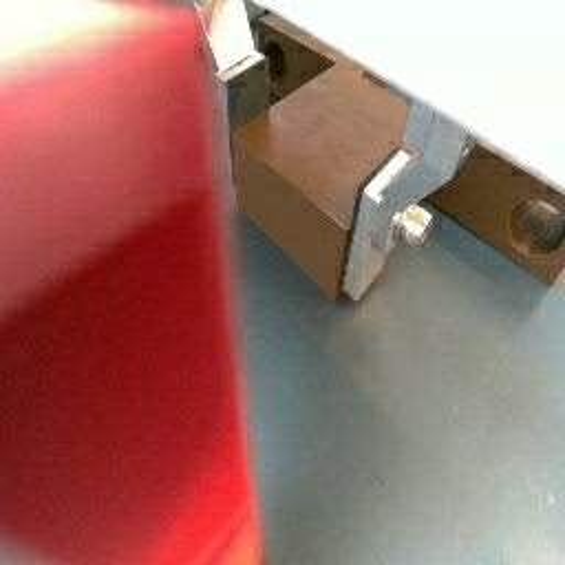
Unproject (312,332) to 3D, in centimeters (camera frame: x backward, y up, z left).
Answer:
(-13.0, -1.3, -1.4)

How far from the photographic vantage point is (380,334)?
130 millimetres

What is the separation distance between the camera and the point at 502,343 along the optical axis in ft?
0.421

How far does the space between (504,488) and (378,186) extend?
0.259 feet

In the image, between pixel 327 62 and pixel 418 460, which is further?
pixel 327 62

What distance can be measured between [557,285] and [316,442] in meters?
0.116

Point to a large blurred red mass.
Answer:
(98,310)

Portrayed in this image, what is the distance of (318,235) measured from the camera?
0.421ft

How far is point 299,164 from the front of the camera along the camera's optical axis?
14.0 cm

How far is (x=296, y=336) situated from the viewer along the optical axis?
0.423 ft

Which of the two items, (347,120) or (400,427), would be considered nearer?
(400,427)

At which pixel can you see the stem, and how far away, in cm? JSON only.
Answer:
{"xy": [307, 177], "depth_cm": 13.4}

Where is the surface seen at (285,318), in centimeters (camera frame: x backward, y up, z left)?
(-13.3, -1.0, -0.4)

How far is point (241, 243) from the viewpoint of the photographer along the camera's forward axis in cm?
15.3

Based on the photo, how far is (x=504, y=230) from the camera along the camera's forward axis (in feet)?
0.485

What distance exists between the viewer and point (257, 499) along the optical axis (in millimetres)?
100

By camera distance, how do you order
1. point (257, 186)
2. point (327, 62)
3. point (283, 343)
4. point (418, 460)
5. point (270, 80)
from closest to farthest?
point (418, 460)
point (283, 343)
point (257, 186)
point (327, 62)
point (270, 80)

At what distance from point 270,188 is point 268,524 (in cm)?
9.2

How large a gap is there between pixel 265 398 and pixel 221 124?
0.314 ft
